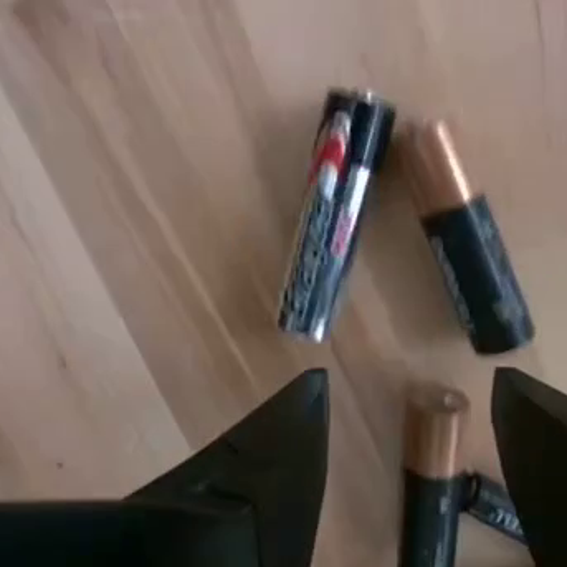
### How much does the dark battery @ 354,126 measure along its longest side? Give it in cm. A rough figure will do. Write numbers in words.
Five centimetres.

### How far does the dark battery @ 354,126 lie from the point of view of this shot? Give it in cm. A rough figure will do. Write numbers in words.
Ten centimetres.

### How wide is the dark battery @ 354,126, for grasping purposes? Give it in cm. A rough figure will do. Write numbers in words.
One centimetre.

